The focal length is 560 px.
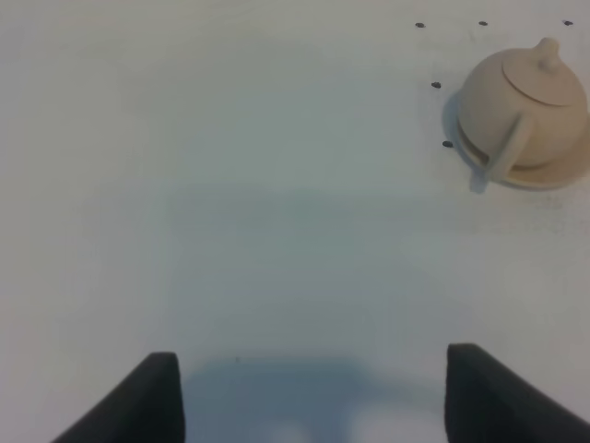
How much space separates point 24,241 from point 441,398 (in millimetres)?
330

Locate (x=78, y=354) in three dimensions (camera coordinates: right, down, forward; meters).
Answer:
(-0.129, 0.076, 0.330)

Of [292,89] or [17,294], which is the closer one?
[17,294]

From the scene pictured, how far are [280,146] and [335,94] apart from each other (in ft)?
0.232

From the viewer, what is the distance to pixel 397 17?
1.669 feet

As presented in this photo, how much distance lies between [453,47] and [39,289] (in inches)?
14.95

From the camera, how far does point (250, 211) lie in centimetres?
39.1

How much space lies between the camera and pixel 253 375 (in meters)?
0.328

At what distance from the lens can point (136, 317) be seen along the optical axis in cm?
34.5

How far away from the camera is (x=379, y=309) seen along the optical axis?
355 mm

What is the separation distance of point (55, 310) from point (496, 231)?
0.294m

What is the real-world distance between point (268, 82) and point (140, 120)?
4.22 inches

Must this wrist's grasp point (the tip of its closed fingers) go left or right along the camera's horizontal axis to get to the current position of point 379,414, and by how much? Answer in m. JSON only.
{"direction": "right", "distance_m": 0.042}

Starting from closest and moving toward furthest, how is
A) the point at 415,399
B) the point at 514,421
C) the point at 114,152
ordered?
the point at 514,421 < the point at 415,399 < the point at 114,152

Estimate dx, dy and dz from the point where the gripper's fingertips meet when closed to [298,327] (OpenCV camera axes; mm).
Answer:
(-4, 33, 222)

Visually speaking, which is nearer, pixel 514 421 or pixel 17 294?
pixel 514 421

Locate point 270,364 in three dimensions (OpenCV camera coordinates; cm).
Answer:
(-1.7, 8.2, 33.2)

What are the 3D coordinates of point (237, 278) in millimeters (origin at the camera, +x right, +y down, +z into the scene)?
(-40, 34, 363)

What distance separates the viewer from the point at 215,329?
13.47 inches

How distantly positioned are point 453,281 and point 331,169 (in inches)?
4.69

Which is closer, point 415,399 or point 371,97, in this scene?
point 415,399

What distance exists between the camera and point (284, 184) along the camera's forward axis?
15.95 inches

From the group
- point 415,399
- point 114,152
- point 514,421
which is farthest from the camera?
point 114,152

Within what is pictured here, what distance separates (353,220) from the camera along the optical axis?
391 millimetres

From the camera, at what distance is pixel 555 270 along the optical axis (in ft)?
1.237

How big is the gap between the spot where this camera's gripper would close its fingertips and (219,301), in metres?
0.236

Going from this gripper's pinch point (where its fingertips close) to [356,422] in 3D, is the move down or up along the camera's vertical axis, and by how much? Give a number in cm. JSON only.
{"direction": "down", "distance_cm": 8.0}
